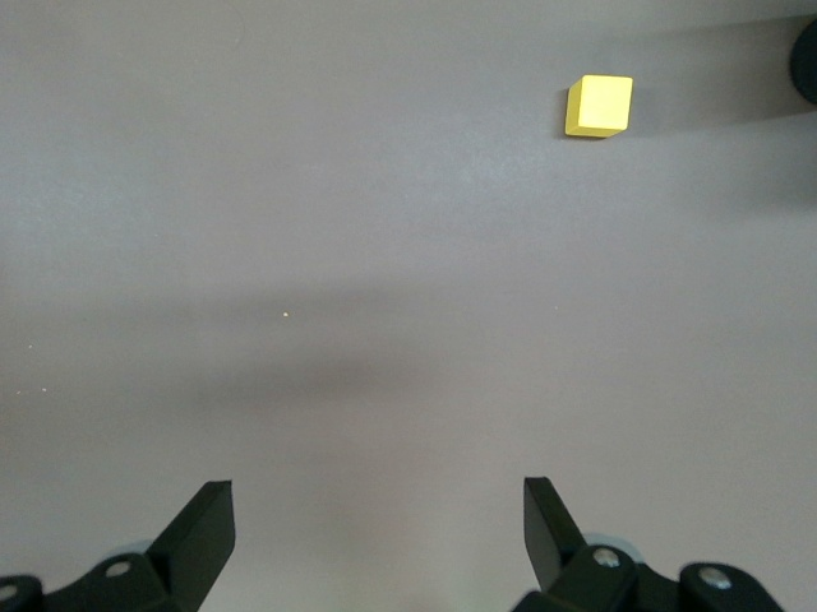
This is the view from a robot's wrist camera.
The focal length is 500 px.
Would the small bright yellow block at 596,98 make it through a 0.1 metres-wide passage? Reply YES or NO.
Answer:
YES.
